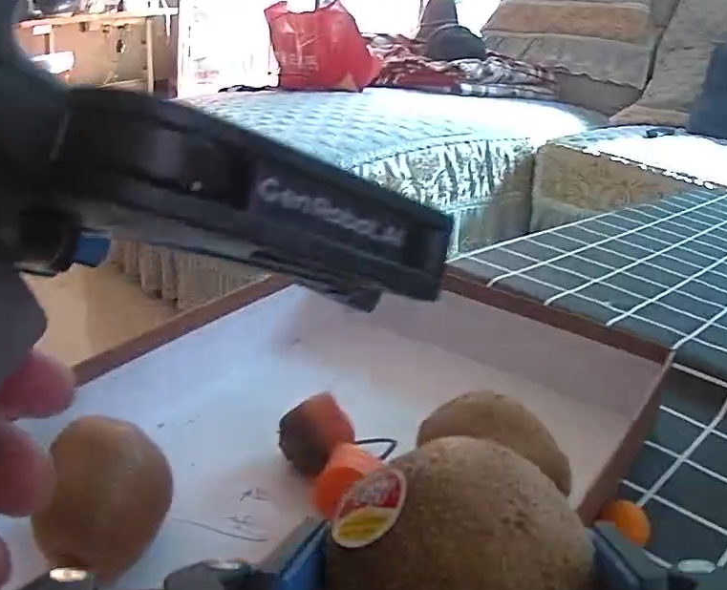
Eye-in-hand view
the spot at pixel <148, 275> z-depth (m): 1.63
camera range to the spot at pixel <471, 50> (m): 2.07
the spot at pixel <312, 128> depth value (m): 1.40
nearer to lens (the spot at pixel <537, 198> / the spot at pixel <529, 289>): spot at pixel <529, 289>
measured depth of the spot at pixel <388, 79> (m): 2.07
the spot at pixel <594, 14> observed depth (m): 2.14
direct distance the spot at pixel <148, 275>–the spot at pixel <537, 198> (m): 0.94
